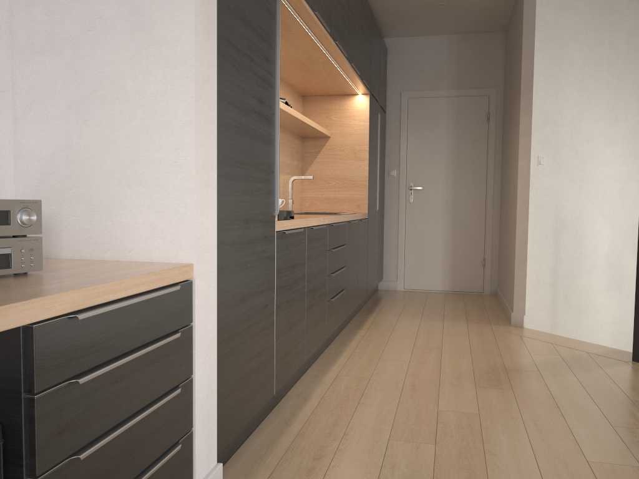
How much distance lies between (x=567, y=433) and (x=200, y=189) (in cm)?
177

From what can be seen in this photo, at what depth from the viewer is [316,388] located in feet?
9.11

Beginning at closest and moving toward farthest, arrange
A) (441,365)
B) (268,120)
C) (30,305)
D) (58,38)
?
(30,305) → (58,38) → (268,120) → (441,365)

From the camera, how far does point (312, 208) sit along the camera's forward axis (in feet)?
16.2

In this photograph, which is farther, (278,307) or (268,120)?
(278,307)

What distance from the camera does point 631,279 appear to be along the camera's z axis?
496 centimetres

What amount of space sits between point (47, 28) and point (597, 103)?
4.26 meters

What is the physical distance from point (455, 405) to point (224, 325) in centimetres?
130

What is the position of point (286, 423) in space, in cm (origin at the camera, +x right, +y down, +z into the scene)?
(-14, 77, 232)

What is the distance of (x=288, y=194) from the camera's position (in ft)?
14.1

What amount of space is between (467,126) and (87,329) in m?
5.24

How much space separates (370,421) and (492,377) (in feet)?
3.12

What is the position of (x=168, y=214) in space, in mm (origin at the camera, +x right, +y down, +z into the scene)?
(-432, -72, 1581)

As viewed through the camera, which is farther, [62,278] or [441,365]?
[441,365]

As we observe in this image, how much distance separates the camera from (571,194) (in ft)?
14.5

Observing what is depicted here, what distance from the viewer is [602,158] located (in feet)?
15.2

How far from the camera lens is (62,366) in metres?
1.05

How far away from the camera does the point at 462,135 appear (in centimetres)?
578

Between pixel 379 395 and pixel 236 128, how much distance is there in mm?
1511

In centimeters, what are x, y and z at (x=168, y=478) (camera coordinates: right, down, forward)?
(-40, 63, 146)

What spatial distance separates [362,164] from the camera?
4.80 m

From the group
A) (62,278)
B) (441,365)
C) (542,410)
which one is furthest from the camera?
(441,365)

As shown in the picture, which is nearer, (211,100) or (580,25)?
(211,100)
